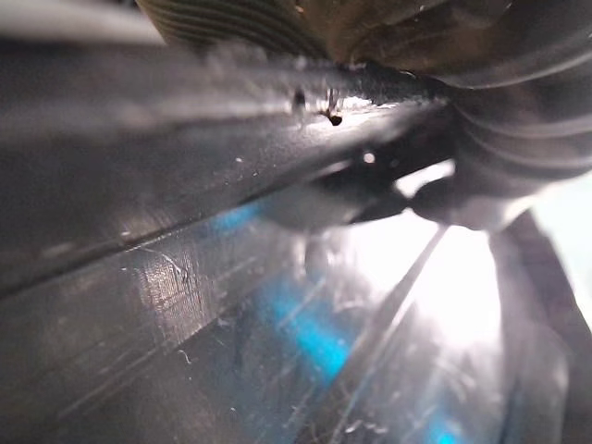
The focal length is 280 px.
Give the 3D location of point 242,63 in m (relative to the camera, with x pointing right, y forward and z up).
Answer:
(-0.015, 0.067, 0.041)

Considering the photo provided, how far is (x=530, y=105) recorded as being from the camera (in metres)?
0.067

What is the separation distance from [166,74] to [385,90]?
0.052 meters

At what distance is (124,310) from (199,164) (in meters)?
0.043

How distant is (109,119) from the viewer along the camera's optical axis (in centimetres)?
6.1

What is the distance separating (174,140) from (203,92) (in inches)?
0.54

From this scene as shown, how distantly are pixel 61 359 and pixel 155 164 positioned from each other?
49 mm

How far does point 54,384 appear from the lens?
0.060m

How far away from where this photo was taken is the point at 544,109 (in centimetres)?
6.5

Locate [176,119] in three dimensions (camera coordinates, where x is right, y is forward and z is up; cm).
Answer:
(-3.2, 6.8, 2.7)

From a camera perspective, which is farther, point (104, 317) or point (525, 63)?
point (104, 317)

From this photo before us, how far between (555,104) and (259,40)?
71mm

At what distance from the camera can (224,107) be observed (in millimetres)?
70

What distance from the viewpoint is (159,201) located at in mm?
73

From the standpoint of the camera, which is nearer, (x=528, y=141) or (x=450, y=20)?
(x=450, y=20)

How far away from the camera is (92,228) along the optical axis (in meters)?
0.064

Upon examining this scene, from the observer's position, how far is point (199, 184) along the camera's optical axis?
79mm

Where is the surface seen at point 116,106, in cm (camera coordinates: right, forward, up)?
(-4.1, 6.1, 2.7)

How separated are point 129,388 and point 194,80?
82 millimetres

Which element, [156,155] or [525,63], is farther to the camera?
[156,155]

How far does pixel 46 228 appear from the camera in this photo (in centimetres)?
5.7
